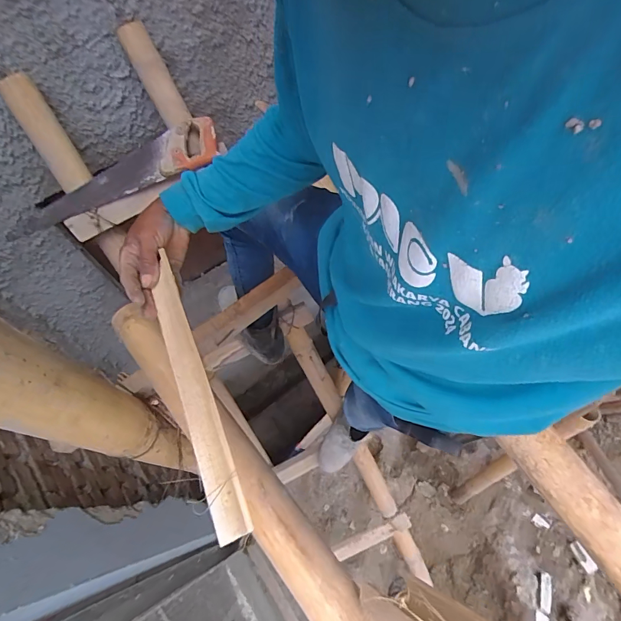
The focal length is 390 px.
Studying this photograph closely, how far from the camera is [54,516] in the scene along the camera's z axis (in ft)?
2.300

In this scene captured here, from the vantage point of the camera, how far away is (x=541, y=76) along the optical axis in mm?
132

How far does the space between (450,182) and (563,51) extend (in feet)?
0.210

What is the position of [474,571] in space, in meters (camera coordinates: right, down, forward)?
(0.827, 1.316, 1.947)

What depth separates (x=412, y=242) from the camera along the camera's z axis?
0.747ft

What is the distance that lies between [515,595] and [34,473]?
2.065m

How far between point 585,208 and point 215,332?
2.070 feet

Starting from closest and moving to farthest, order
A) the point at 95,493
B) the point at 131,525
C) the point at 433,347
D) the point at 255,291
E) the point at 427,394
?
the point at 433,347
the point at 427,394
the point at 255,291
the point at 131,525
the point at 95,493

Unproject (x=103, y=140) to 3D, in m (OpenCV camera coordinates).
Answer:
(-0.513, -0.420, 0.960)

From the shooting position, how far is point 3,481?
0.825 meters

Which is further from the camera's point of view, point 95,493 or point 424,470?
point 424,470

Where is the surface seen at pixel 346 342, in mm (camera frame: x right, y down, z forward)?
(45, 41, 492)

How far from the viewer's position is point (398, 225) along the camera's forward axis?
0.248m

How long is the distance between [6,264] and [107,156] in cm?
39.9

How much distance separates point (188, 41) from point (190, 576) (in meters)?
1.549

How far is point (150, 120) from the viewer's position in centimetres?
98.9

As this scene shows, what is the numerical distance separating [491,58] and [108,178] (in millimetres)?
865

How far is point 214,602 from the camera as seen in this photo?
4.458ft

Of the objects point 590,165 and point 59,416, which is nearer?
point 590,165

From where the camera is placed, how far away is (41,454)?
1.015m

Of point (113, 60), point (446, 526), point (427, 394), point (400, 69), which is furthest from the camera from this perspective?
point (446, 526)

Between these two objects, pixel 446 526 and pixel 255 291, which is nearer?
pixel 255 291

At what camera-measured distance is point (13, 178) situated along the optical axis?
2.954 feet
